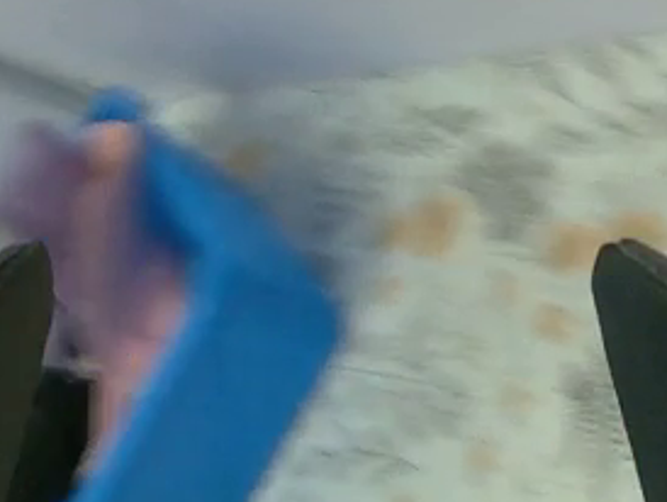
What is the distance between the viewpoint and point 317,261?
26.45 inches

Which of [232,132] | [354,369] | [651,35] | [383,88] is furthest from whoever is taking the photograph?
[232,132]

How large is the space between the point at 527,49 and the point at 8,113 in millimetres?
612

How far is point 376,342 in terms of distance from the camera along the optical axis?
596 mm

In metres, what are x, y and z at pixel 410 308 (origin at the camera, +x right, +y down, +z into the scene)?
(0.046, 0.033, 0.579)

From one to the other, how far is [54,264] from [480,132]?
29.6 cm

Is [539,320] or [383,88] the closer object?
[539,320]

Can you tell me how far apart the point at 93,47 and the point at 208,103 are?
128 mm

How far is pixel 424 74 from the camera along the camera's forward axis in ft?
2.08

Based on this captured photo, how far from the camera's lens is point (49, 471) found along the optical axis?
2.148 feet

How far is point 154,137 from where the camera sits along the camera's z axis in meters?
0.65

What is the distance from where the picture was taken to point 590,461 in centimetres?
45.0

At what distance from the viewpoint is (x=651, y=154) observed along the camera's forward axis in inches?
18.37

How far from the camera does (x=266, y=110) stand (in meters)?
0.80

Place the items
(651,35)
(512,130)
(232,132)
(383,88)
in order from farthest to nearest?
(232,132), (383,88), (512,130), (651,35)

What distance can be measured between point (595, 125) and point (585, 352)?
0.394ft

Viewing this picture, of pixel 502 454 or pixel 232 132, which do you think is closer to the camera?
pixel 502 454

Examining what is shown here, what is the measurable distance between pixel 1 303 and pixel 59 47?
2.517ft

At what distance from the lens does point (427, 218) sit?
0.59 m

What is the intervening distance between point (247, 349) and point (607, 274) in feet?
1.43

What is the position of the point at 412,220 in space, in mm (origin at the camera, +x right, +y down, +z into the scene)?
(50, -20, 603)

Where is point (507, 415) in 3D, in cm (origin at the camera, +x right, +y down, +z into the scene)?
(8.8, 8.2, 49.6)

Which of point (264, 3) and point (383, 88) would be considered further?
point (383, 88)
